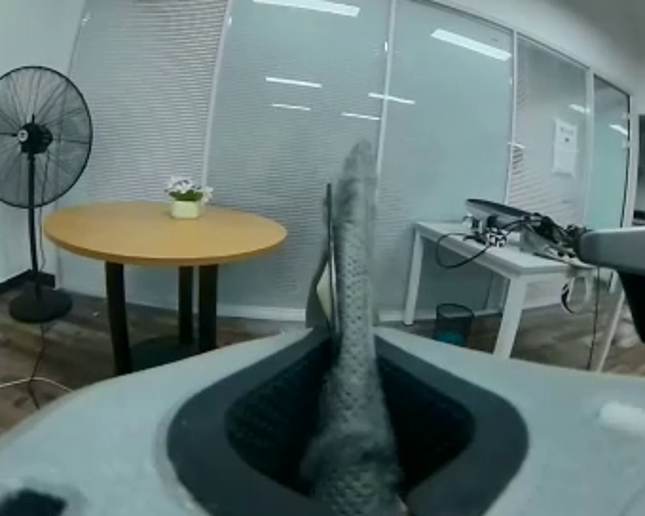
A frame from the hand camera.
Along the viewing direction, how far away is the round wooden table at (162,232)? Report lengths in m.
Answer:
0.960 m.
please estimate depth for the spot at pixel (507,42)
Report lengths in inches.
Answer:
63.0 in.
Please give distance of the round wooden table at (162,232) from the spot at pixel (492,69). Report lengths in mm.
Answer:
2411 mm.
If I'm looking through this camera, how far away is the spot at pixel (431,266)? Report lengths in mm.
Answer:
2029 mm.
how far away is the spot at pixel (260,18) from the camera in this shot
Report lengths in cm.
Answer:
136.9 cm.
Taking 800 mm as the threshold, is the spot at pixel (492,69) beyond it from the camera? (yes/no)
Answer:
Yes.
